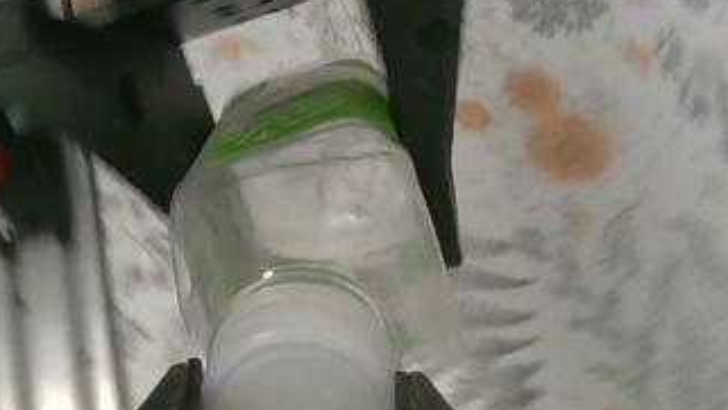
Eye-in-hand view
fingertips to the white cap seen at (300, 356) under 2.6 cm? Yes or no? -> Yes
